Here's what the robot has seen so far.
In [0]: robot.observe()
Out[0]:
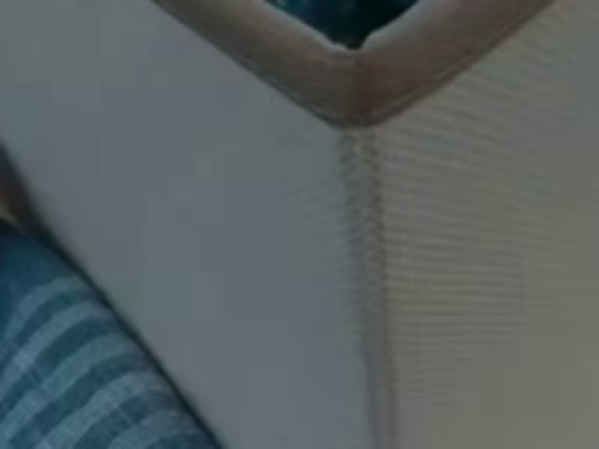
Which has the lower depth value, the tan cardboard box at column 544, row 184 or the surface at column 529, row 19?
surface at column 529, row 19

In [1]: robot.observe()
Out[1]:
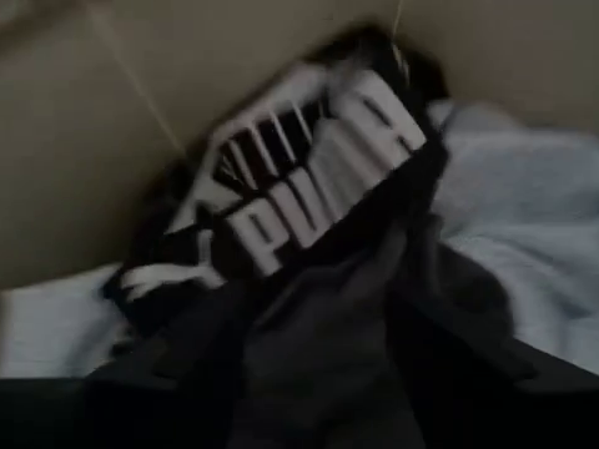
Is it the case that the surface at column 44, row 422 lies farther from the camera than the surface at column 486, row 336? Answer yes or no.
no

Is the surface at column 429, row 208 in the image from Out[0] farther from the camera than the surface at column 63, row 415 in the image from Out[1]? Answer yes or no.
yes

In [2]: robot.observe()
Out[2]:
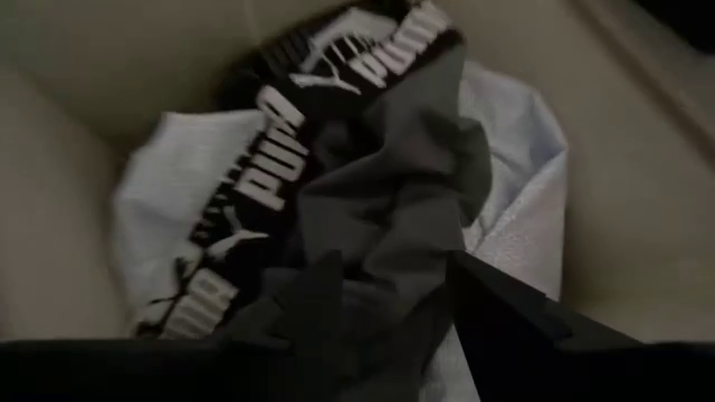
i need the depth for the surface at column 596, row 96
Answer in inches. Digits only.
7.9

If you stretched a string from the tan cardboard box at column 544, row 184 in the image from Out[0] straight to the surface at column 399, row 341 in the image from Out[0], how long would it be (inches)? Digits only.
1.2

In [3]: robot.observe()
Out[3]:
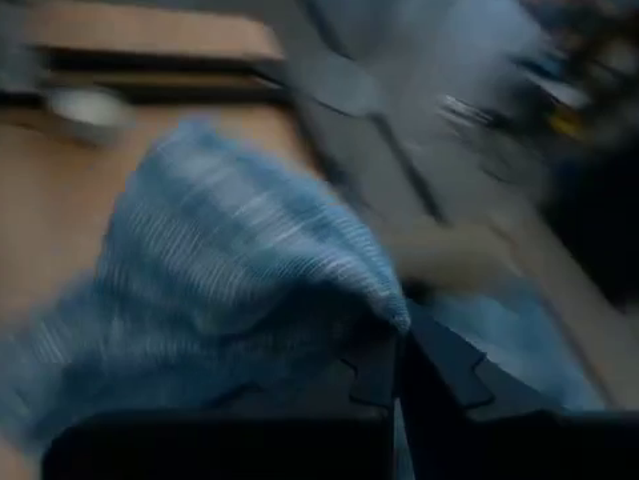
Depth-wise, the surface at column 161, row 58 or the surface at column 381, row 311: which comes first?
surface at column 381, row 311

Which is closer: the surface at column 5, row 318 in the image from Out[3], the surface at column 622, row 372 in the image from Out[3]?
surface at column 5, row 318 in the image from Out[3]

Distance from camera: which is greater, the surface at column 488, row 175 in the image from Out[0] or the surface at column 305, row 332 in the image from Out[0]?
surface at column 305, row 332 in the image from Out[0]

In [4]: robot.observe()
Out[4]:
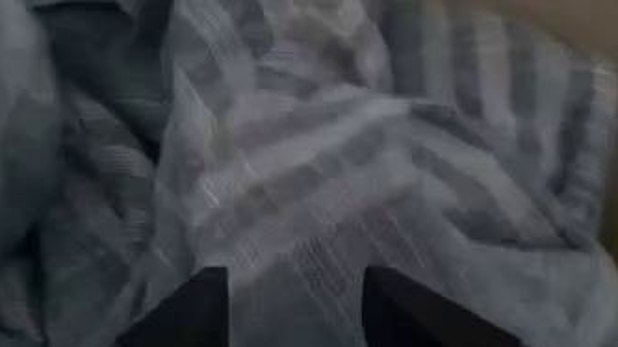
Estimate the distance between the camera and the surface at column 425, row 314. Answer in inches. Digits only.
3.4

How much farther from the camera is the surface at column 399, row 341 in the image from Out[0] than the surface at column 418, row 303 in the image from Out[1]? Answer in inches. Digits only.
1.9

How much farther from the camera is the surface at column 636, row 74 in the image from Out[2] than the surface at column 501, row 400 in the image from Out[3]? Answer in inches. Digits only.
4.9

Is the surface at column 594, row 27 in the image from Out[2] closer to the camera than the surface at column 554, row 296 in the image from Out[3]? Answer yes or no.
yes

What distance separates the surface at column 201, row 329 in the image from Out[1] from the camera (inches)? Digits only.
2.9

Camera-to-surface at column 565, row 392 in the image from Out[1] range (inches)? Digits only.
2.0

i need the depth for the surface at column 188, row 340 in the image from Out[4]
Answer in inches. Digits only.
2.9

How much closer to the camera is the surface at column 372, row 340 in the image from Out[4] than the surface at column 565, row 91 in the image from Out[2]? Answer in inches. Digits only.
4.4

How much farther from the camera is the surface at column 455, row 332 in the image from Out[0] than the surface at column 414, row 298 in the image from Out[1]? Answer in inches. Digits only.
2.2

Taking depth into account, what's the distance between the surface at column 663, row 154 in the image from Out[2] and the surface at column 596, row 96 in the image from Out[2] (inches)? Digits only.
1.8

